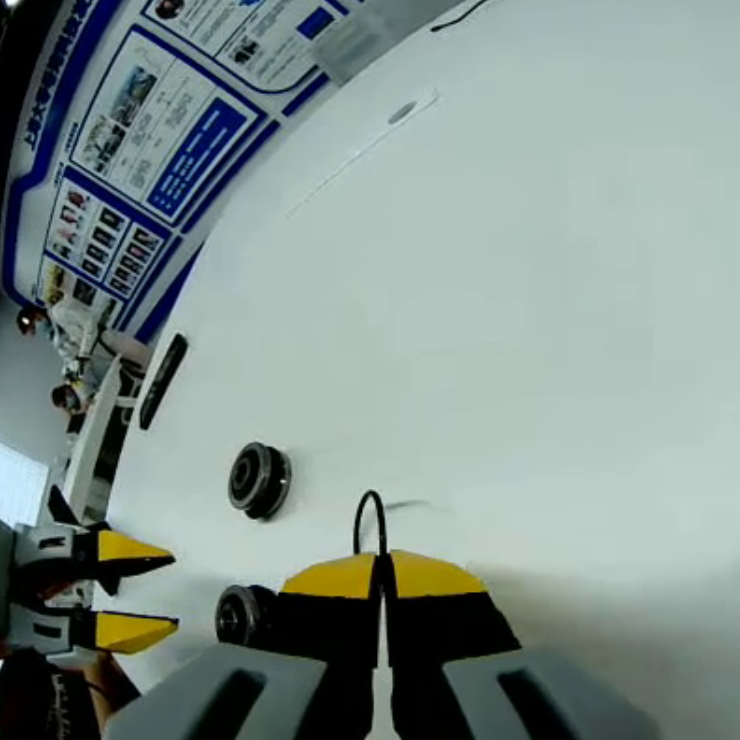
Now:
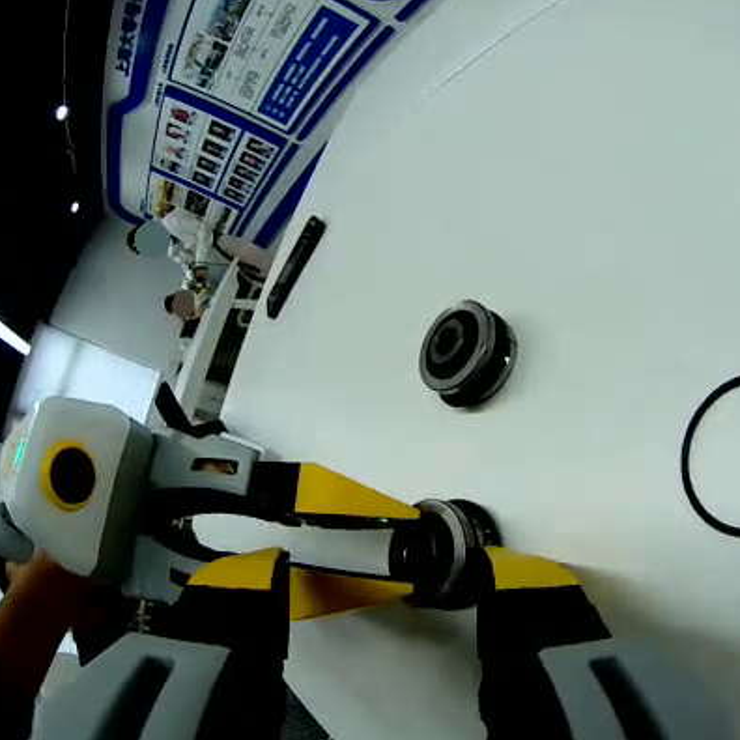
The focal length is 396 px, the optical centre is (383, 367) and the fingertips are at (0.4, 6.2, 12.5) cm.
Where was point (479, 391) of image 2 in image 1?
[265, 508]
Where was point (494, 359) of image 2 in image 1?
[270, 486]
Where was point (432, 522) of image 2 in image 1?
[234, 600]
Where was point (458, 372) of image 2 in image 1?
[247, 496]
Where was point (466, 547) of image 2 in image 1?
[254, 619]
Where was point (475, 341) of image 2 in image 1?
[257, 473]
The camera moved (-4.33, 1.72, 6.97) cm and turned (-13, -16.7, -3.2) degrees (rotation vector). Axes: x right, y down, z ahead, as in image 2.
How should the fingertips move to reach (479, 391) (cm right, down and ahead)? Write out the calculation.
Same point in image 1: (265, 508)
Lens distortion: too large to triangulate
Depth by eye ≈ 15.4 cm
Right of the camera = (x − centre x) × depth ÷ focal length = (479 − 383) × 15.4 ÷ 396 = 3.7 cm
Down from the camera = (y − centre y) × depth ÷ focal length = (391 − 367) × 15.4 ÷ 396 = 0.9 cm
From the fingertips = (right, down, depth) − fingertips = (3.7, 0.9, 15.4) − (0.4, 6.2, 12.5) = (3.3, -5.3, 2.9) cm
Is that point where the fingertips would close? no
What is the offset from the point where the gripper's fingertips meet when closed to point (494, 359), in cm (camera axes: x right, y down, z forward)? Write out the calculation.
Same point in image 1: (270, 486)
Lens distortion: too large to triangulate
Depth by eye ≈ 14.8 cm
Right of the camera ≈ 4.3 cm
Down from the camera ≈ -0.3 cm
From the fingertips = (right, down, depth) − fingertips = (4.3, -0.3, 14.8) − (0.4, 6.2, 12.5) = (3.9, -6.5, 2.3) cm
Is that point where the fingertips would close? no
